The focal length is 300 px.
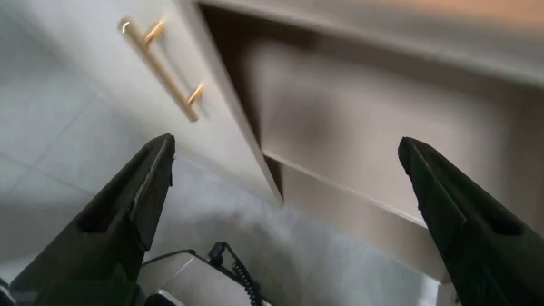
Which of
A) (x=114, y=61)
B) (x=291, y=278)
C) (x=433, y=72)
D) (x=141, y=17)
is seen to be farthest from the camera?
(x=291, y=278)

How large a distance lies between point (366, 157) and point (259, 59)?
11.37 inches

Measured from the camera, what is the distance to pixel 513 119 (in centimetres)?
48.3

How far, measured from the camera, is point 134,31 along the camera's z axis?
0.26 m

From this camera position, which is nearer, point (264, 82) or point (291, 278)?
point (264, 82)

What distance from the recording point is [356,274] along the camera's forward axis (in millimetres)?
771

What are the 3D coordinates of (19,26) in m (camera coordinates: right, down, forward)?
(-0.420, -0.210, 0.489)

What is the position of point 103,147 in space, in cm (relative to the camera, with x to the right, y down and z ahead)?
(-42.2, -1.4, 73.9)

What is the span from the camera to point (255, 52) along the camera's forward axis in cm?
61.1

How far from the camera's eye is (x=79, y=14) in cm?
31.6

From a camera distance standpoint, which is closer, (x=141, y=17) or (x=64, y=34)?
(x=141, y=17)

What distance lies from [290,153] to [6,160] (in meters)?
0.55

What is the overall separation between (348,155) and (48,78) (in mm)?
580

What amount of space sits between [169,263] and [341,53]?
1.826 ft

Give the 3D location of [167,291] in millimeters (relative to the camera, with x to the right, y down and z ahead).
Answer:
(-208, 275, 592)

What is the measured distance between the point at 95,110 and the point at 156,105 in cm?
27.4

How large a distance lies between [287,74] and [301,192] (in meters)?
0.33

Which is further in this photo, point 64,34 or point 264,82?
point 264,82

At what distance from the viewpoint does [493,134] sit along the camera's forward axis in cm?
47.7

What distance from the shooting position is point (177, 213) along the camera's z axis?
36.08 inches

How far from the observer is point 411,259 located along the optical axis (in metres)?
0.67

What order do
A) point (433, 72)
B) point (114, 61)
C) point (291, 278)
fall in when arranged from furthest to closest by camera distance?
point (291, 278)
point (433, 72)
point (114, 61)

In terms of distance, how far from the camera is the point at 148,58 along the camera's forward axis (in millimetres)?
276
